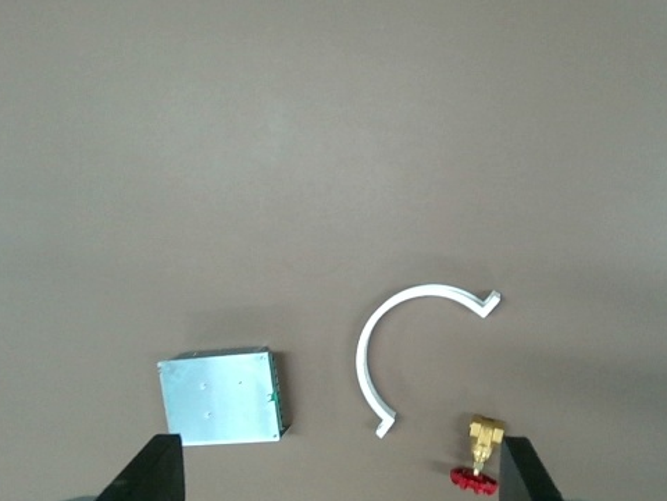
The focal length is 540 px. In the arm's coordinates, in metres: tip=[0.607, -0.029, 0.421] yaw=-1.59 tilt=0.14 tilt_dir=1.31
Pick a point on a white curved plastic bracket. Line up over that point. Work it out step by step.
White curved plastic bracket: pixel (477, 305)
Where the gripper would land: (421, 297)
Error right in the picture ≈ 0.058 m
Error up in the picture ≈ -0.005 m
Picture right, in the arm's axes = (cos(yaw), sin(yaw)) = (cos(-1.59), sin(-1.59)) = (-0.019, -1.000)
Picture up, in the arm's axes = (-sin(yaw), cos(yaw)) = (1.000, -0.019)
Move = error right * picture right + error up * picture up = 0.058 * (-0.019, -1.000) + (-0.005) * (1.000, -0.019) = (-0.006, -0.058) m
Goal = tip + move = (0.607, -0.029) + (-0.006, -0.058) = (0.601, -0.087) m
Length of the move = sqrt((-0.006)^2 + (-0.058)^2) = 0.058 m
Lined up already (within 0.02 m)? 0.058 >= 0.02, so no
